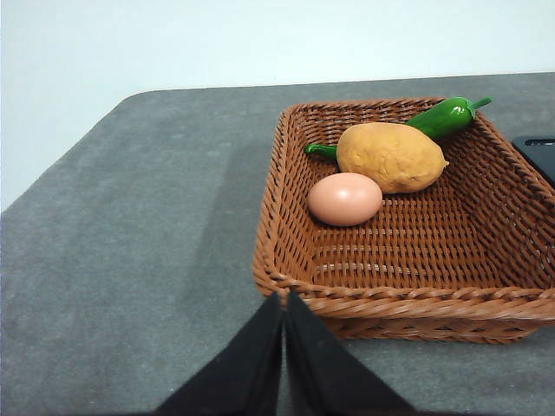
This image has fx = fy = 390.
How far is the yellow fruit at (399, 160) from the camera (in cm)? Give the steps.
Physical span ≈ 9.0 cm
Endpoints: (344, 131), (436, 179)
Span in the image = √((436 − 344)² + (179 − 131)²) = 104 px
Depth = focal length × physical span / span in the image = 390 × 9.0 / 104 = 33.8 cm
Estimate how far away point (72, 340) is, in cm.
25.7
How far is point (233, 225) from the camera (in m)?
0.354
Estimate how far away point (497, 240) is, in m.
0.290
